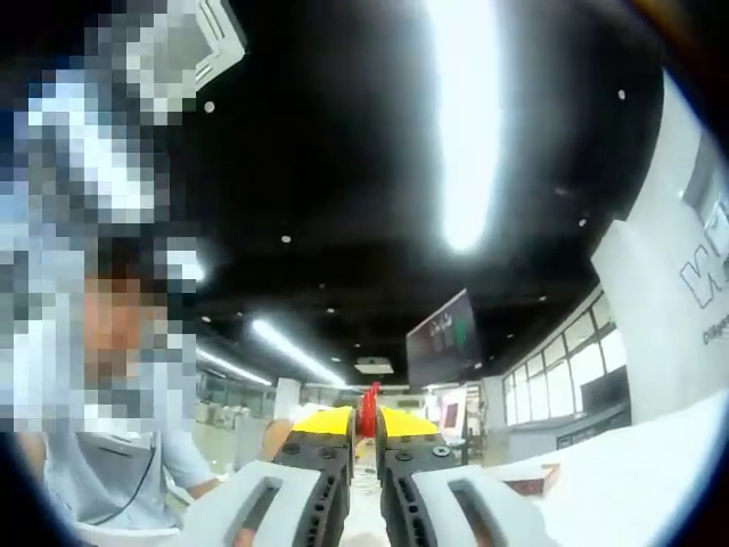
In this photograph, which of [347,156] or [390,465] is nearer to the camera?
[390,465]

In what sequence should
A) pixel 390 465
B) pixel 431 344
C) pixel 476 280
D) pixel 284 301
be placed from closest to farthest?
pixel 390 465 → pixel 431 344 → pixel 476 280 → pixel 284 301

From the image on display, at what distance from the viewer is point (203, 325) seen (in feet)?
13.205

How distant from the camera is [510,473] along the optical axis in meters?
0.532

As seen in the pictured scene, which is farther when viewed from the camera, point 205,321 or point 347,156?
point 205,321

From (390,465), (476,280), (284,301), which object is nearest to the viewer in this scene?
(390,465)

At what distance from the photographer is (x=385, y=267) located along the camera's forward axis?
104.47 inches

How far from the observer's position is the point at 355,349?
440.2 cm

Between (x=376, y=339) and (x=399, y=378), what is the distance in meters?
2.029

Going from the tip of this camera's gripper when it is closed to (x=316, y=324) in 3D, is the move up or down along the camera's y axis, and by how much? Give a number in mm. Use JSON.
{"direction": "down", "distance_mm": 375}

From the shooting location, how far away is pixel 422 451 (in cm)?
6.8

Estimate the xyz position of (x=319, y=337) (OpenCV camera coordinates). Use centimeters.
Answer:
(-78.7, 71.4, 412.5)

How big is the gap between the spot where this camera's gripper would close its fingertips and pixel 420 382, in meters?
1.182

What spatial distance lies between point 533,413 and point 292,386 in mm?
5871

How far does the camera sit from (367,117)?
4.451 feet

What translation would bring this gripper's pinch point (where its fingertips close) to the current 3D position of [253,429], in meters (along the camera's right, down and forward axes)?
(-0.708, 0.772, 1.105)

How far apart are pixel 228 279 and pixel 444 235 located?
2772mm

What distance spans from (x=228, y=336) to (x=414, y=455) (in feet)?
16.847

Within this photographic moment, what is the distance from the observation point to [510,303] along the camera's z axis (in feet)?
9.864

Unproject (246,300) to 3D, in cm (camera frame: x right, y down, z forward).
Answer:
(-177.1, 4.8, 331.9)

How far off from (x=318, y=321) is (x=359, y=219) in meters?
2.011

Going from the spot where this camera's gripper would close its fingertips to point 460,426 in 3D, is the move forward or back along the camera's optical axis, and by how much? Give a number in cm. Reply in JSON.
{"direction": "forward", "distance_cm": 71.3}

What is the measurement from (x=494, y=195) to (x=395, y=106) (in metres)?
1.152

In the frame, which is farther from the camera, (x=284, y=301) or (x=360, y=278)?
(x=284, y=301)

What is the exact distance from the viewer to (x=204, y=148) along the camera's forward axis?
142.3 centimetres

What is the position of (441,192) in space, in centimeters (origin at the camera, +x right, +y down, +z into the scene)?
(65.1, -89.1, 183.2)

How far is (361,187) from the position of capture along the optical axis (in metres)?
1.867
